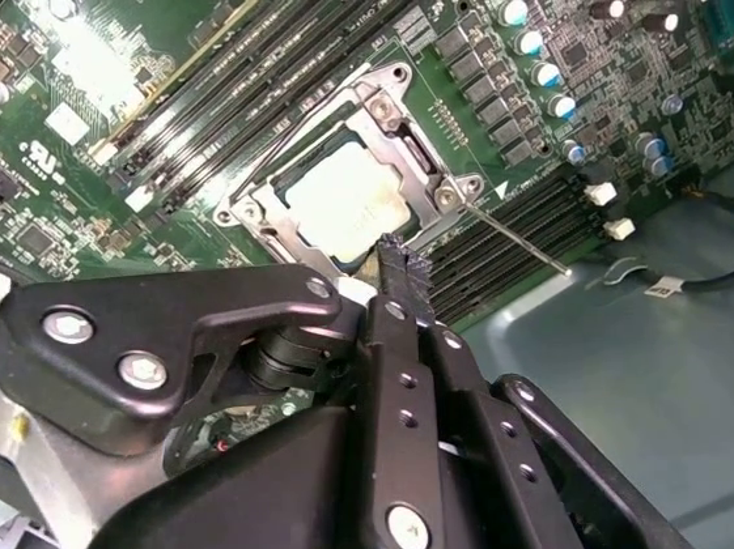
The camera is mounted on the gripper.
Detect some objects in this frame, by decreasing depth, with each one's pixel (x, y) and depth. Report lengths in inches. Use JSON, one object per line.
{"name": "black memory slot", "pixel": [501, 250], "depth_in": 9.4}
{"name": "cylindrical capacitor", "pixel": [661, 166], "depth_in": 8.4}
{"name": "cylindrical capacitor", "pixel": [573, 153], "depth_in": 8.2}
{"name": "cylindrical capacitor", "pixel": [652, 147], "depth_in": 8.2}
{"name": "cylindrical capacitor", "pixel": [559, 106], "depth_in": 7.9}
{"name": "black memory slot", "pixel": [207, 85], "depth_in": 7.7}
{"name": "black memory slot", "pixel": [194, 79], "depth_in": 7.6}
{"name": "cylindrical capacitor", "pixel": [544, 75], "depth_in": 7.6}
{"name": "black memory slot", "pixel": [326, 32], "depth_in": 7.4}
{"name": "cylindrical capacitor", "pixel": [653, 22], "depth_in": 7.4}
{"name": "cylindrical capacitor", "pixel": [531, 42], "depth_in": 7.4}

